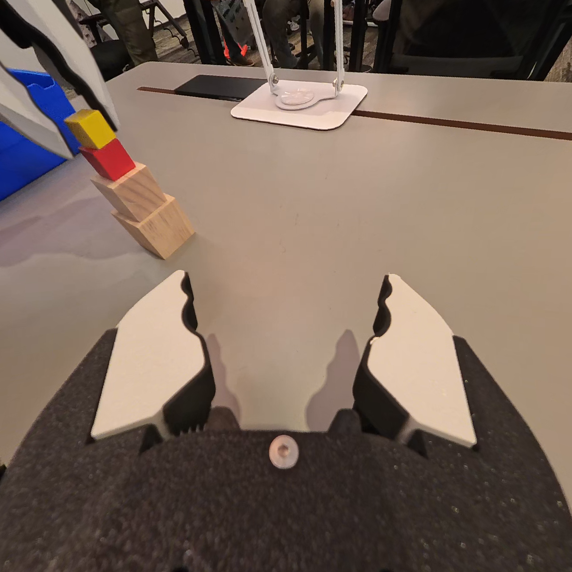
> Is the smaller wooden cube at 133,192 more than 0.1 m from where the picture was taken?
yep
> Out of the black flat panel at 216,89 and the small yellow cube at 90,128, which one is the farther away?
the black flat panel
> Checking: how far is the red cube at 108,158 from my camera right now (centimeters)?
20.3 cm
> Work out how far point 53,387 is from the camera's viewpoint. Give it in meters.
0.211 m
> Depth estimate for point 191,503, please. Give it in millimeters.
42 mm
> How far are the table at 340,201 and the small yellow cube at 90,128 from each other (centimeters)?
24.5 cm
